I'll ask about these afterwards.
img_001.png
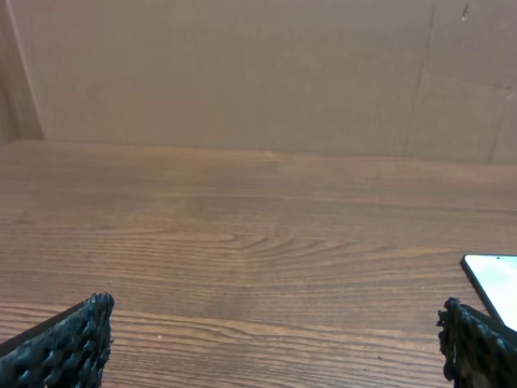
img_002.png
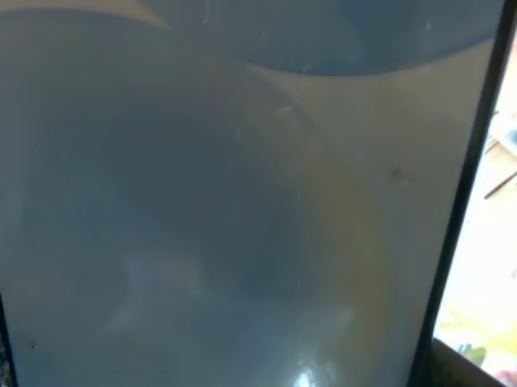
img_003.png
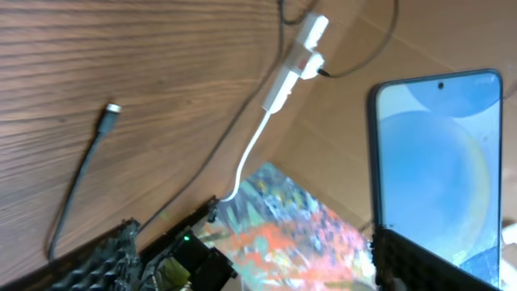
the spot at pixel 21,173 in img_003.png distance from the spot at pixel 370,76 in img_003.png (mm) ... 833
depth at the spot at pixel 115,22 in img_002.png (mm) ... 63
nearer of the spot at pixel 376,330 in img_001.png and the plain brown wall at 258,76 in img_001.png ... spot at pixel 376,330 in img_001.png
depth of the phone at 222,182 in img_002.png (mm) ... 72
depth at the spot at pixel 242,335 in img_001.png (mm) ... 291
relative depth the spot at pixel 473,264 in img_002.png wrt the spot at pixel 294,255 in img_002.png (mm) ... 1027
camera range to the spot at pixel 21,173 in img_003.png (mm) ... 193
